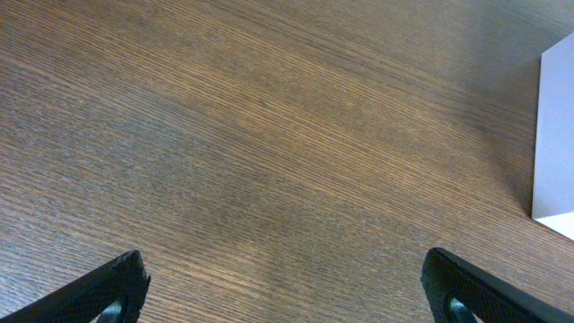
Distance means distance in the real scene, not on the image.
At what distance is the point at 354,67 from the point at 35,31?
219 millimetres

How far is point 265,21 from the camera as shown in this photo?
9.04 inches

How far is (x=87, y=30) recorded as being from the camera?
7.57 inches

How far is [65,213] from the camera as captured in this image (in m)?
0.149

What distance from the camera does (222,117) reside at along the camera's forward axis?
190 mm

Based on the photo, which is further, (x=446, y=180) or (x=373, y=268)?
(x=446, y=180)

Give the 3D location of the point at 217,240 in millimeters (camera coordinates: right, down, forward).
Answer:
(-40, 43, 160)

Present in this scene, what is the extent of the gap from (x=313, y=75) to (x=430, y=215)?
0.424 ft

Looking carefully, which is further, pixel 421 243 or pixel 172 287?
pixel 421 243

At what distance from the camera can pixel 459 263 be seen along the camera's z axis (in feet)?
0.260

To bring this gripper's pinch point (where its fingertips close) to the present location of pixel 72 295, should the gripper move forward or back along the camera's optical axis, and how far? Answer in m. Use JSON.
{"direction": "back", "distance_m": 0.030}

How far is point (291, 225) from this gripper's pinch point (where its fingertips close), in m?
0.077

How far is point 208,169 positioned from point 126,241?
0.189ft

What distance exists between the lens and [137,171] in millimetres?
165

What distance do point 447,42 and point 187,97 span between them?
0.238 metres

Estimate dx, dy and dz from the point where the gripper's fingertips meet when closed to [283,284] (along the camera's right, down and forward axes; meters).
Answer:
(-0.002, 0.033, 0.064)

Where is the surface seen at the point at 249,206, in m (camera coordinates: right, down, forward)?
(-0.023, 0.026, 0.171)

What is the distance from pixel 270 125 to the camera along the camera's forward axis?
195mm

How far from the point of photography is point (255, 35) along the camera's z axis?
0.727 ft

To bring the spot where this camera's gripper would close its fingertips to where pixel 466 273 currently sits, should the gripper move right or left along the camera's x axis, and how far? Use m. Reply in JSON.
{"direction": "right", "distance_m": 0.047}

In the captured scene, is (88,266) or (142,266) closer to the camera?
(142,266)

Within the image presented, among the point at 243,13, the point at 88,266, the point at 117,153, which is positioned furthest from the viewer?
the point at 243,13

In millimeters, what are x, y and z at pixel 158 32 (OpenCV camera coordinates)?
(-92, -91, 204)

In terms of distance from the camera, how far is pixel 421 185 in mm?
202

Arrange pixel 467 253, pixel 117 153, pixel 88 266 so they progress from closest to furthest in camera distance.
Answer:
1. pixel 88 266
2. pixel 117 153
3. pixel 467 253

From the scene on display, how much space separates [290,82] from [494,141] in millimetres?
172

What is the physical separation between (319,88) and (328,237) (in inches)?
4.25
